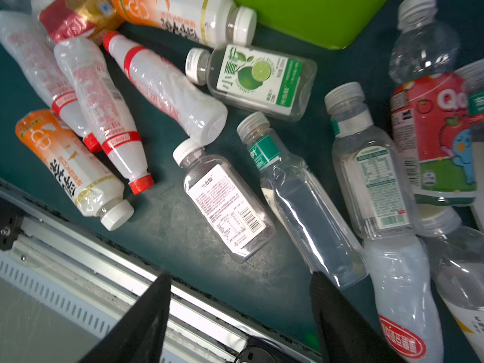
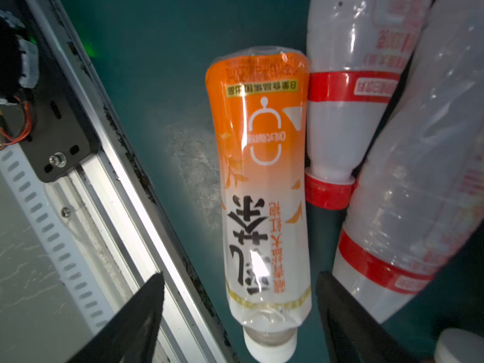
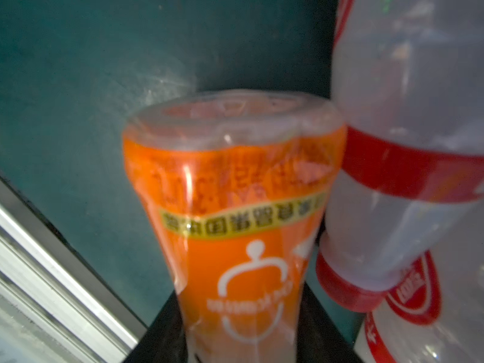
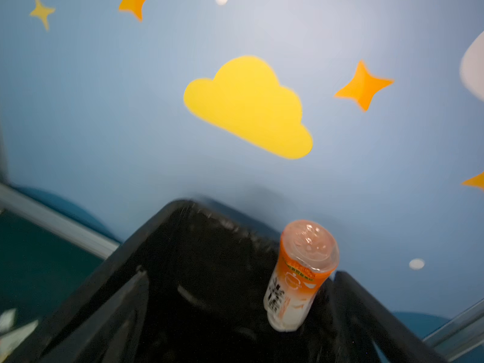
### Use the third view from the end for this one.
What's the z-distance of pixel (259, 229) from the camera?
0.116 m

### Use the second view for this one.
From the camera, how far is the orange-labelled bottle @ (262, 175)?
0.109 m

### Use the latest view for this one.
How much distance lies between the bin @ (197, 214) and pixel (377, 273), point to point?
0.405 m

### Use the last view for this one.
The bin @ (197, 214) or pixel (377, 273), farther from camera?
pixel (377, 273)

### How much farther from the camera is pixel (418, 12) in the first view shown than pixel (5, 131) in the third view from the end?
0.036 m

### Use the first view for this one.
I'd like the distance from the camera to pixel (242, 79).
0.237 m

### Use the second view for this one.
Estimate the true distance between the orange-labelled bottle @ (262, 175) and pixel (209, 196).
0.079 m

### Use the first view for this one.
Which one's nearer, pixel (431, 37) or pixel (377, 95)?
pixel (431, 37)

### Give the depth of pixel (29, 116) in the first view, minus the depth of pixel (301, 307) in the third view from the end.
0.138 m

